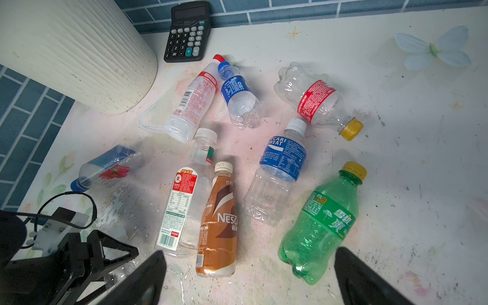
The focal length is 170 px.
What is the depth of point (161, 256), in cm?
8.9
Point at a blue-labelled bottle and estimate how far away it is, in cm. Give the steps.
Position in the image: (283, 157)
Opposite edges: (259, 161), (297, 177)
Apparent size = sqrt((297 - 259)^2 + (177 - 161)^2) = 41 px
True size ≈ 6.0 cm
Distance = focal length * true size / apparent size = 170 * 6.0 / 41 = 24.9 cm
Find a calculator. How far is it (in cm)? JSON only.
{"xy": [190, 14], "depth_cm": 45.9}
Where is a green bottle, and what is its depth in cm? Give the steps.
Position in the image: (317, 233)
Opposite edges: (293, 272), (359, 164)
Apparent size = sqrt((359 - 293)^2 + (272 - 164)^2) = 127 px
True size ≈ 16.2 cm
Distance = focal length * true size / apparent size = 170 * 16.2 / 127 = 21.7 cm
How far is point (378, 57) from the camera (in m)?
0.322
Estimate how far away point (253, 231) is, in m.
0.290
